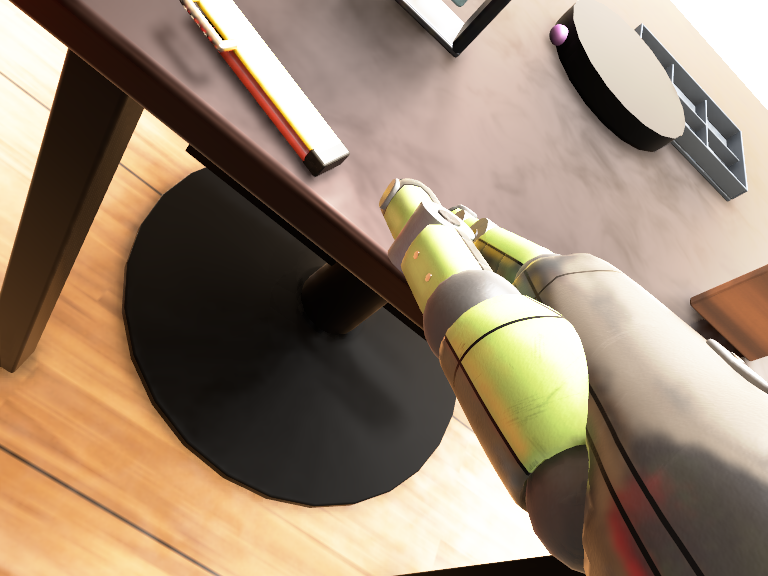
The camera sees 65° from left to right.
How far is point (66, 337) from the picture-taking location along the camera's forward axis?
3.164ft

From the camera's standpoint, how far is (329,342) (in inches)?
46.10

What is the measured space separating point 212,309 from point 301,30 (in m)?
0.738

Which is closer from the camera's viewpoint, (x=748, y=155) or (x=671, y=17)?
(x=748, y=155)

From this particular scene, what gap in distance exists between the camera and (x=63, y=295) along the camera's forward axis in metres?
0.989

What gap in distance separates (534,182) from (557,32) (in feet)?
0.789

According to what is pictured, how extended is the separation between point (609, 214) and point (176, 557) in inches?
31.23

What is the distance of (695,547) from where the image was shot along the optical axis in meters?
0.070

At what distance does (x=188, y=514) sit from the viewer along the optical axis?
95.8 centimetres

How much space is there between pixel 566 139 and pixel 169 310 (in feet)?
2.420

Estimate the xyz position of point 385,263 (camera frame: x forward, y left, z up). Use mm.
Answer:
(388, -1, 16)

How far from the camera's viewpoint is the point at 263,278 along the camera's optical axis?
3.834ft

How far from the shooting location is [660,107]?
2.330 ft

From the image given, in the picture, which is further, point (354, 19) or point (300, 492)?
point (300, 492)

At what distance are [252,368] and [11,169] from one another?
52.8cm

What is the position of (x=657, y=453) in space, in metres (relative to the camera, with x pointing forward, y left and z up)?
(0.079, -0.036, -0.022)

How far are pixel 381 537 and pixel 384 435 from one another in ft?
0.612

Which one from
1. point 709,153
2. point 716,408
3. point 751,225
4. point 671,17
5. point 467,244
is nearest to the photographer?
point 716,408

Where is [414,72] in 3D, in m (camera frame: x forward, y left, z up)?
(0.495, -0.025, 0.176)

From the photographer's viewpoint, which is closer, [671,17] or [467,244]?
[467,244]

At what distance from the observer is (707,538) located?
0.227ft

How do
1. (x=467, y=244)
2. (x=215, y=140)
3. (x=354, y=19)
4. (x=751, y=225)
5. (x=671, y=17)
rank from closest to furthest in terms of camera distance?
(x=467, y=244) → (x=215, y=140) → (x=354, y=19) → (x=751, y=225) → (x=671, y=17)

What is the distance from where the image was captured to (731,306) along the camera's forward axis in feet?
1.925
